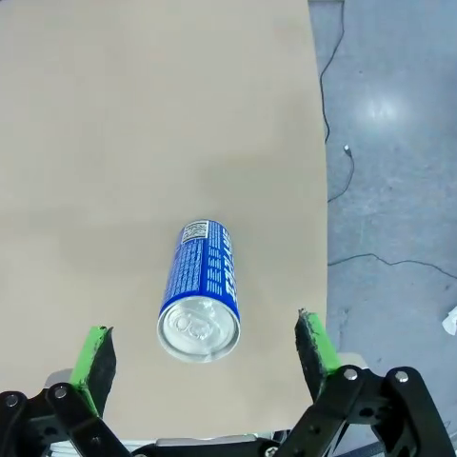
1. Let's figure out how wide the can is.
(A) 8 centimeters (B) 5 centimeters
(B)
